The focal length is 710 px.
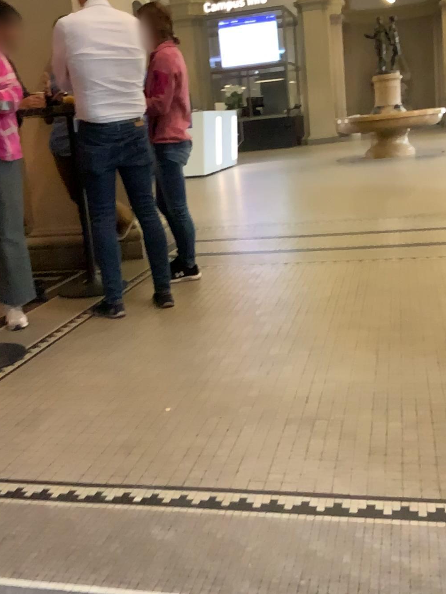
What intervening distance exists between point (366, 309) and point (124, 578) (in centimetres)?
212

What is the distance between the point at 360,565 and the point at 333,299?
2172 millimetres

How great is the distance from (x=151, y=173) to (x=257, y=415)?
1.90 m

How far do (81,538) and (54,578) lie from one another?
0.15m

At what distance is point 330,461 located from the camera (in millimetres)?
1994

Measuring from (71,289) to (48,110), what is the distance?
3.56 feet

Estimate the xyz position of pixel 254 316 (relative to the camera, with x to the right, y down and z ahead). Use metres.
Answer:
(0.15, 0.09, 3.49)

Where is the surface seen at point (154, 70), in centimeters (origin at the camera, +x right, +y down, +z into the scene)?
(-39, -128, 397)

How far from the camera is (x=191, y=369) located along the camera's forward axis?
2853mm

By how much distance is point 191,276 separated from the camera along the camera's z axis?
14.7 feet

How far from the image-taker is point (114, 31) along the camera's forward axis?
342 centimetres

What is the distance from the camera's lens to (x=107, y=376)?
2.86 metres

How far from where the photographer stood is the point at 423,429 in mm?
2140

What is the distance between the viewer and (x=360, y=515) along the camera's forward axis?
173cm

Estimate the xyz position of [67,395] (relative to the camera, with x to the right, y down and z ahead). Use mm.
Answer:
(-582, 371, 2686)

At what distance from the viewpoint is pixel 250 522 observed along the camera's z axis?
1.74 m

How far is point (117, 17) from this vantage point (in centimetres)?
344

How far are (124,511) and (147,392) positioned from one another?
2.73 ft
